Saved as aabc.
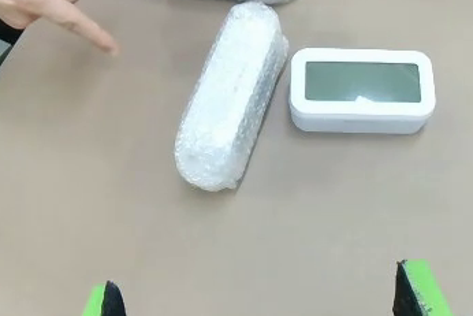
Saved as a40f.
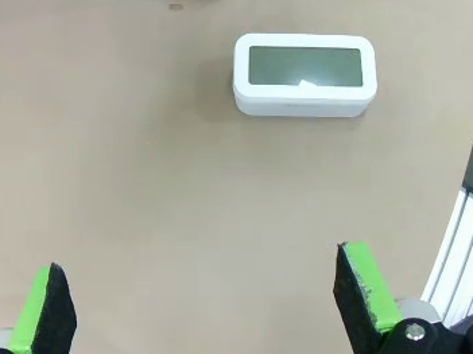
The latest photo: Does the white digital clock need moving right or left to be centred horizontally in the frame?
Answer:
Left
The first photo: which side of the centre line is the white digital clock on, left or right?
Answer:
Right
